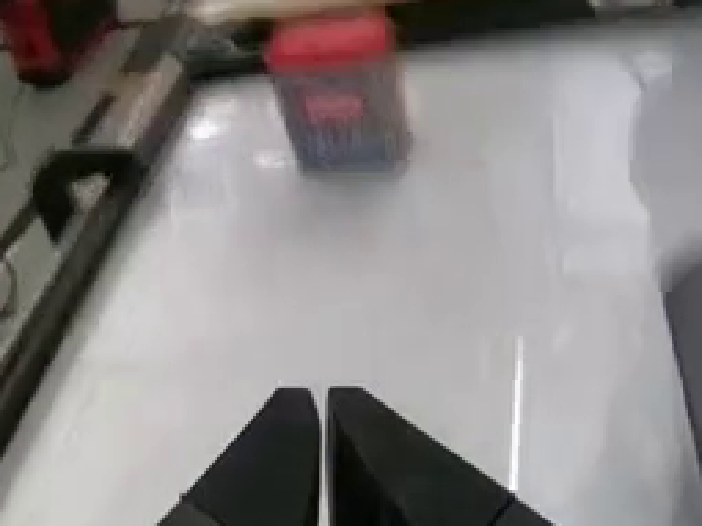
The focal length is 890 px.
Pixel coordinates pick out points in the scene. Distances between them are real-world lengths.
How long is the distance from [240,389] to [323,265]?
90 mm

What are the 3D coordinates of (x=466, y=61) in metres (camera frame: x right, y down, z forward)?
(0.074, -0.134, 0.611)

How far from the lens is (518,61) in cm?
59.6

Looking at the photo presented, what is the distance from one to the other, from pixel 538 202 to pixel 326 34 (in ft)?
0.484

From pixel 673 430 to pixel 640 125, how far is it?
0.701 ft

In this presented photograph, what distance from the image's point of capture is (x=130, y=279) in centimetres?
50.1

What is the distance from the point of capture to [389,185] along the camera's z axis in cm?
51.9

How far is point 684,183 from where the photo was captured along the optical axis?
468 millimetres

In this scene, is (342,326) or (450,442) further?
(342,326)

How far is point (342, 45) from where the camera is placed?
1.600 feet

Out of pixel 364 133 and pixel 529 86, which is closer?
pixel 364 133

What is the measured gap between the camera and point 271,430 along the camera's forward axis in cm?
9.2

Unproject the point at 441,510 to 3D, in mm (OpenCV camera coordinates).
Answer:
(7, 20, 74)

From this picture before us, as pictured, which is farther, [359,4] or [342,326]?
[359,4]

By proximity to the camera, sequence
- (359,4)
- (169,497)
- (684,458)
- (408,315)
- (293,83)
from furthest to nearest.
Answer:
(359,4), (293,83), (408,315), (169,497), (684,458)

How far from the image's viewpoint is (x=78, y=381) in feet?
1.456

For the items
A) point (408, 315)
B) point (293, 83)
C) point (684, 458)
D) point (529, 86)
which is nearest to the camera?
point (684, 458)

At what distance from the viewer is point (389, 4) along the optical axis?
2.236ft

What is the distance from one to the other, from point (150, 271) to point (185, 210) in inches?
2.23

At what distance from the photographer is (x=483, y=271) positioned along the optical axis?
0.446m

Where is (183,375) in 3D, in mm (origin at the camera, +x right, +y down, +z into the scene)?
(-84, 55, 432)

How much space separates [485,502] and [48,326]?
0.427 meters

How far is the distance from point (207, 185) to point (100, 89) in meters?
2.322
